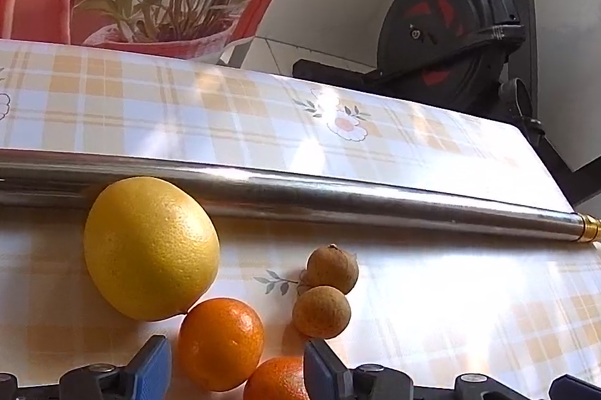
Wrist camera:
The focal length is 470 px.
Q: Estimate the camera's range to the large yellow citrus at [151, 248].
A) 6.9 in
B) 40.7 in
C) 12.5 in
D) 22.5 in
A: A)
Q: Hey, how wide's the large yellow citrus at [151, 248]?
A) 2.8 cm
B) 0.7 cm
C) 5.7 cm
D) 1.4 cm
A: C)
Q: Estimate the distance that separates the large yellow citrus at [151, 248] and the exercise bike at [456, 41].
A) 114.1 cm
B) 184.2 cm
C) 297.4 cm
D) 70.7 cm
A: A)
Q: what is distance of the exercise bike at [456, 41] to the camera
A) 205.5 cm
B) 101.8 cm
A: B)
